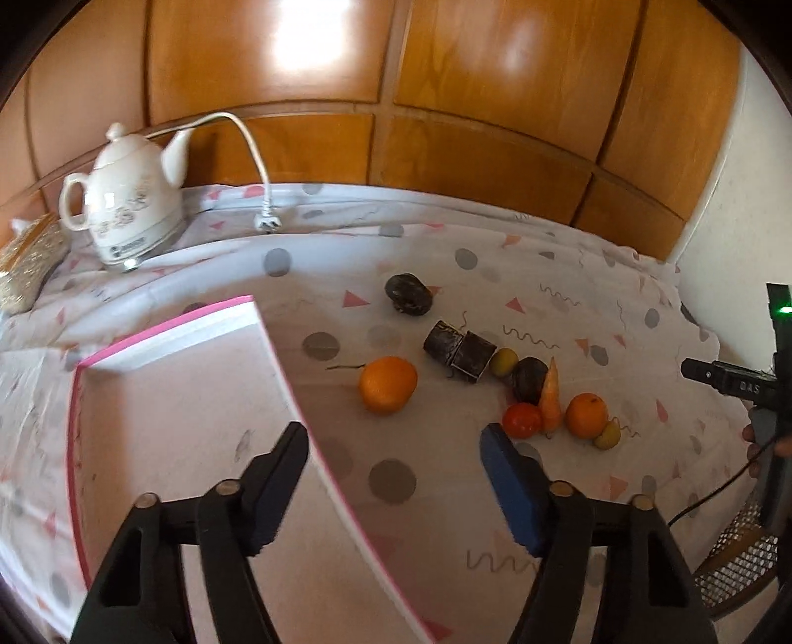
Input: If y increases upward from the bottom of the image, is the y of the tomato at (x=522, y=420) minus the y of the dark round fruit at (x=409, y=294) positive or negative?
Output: Negative
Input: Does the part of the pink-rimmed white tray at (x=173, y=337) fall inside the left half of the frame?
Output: Yes
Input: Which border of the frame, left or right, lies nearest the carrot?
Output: Right
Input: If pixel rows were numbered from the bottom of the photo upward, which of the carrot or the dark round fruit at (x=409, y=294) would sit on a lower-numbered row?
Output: The carrot
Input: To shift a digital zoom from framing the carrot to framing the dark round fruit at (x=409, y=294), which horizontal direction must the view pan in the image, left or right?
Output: Left
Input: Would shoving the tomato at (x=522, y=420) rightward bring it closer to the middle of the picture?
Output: No
